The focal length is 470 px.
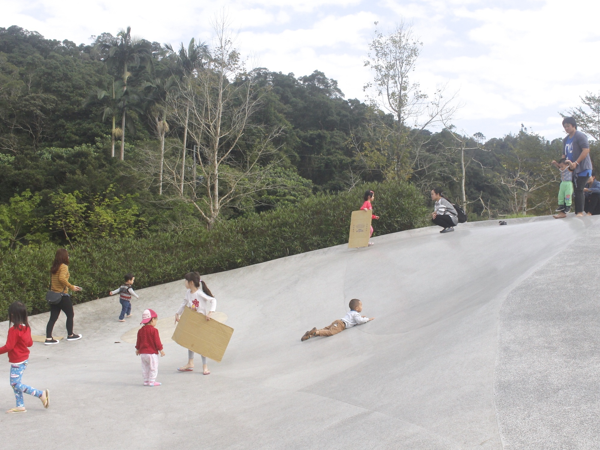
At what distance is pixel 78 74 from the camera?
5153cm

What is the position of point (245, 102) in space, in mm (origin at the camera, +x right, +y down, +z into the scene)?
(-2390, -5416, 21067)

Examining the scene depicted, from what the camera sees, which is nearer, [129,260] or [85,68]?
[129,260]

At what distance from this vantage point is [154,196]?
3098cm

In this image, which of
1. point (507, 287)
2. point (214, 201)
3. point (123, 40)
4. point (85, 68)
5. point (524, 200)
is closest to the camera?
point (507, 287)

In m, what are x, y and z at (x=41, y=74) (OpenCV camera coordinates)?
(-27.05, -15.80, 50.95)

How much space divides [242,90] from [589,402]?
2317 centimetres

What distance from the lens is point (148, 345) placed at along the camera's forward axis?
5904mm

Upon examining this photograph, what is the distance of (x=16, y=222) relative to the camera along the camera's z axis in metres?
25.3

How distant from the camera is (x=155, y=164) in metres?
27.3

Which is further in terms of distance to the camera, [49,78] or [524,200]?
[49,78]

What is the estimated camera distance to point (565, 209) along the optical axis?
10.1 meters

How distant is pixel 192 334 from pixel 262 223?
6.96 meters

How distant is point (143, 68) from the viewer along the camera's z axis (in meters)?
48.7

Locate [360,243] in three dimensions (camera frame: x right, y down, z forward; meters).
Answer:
(1.44, 0.43, 11.19)

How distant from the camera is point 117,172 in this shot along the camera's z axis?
31.5 m

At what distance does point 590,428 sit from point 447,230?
8.79m

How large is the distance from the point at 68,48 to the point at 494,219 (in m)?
75.3

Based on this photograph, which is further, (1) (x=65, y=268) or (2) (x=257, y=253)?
(2) (x=257, y=253)

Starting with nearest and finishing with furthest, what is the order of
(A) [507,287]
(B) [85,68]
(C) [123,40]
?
(A) [507,287] < (C) [123,40] < (B) [85,68]

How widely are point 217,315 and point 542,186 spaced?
113ft

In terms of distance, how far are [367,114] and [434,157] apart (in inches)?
455

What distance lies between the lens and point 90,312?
35.3 ft
